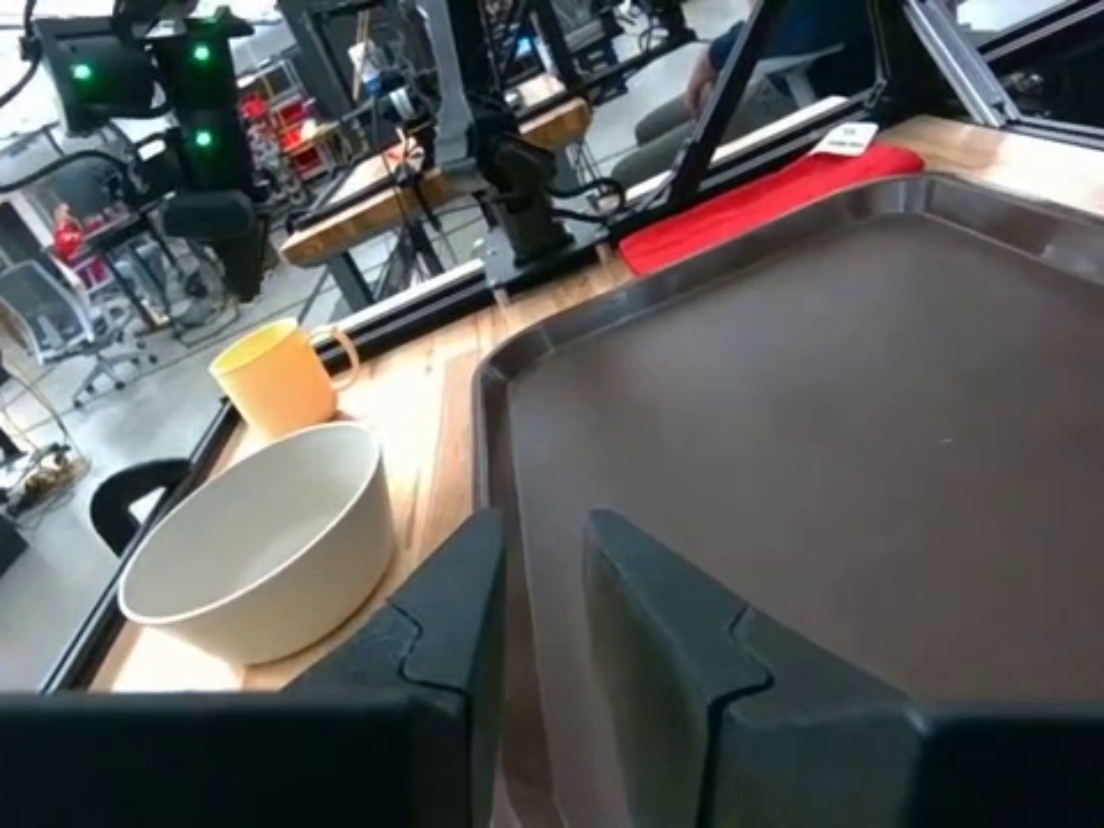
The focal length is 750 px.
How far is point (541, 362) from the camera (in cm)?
58.5
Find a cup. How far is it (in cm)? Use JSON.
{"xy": [267, 371], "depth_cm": 62.9}
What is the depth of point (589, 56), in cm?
222.4
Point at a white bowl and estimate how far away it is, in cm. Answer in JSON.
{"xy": [238, 532], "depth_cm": 49.9}
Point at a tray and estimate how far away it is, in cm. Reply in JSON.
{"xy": [886, 405], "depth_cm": 36.4}
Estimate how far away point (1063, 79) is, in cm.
65.9
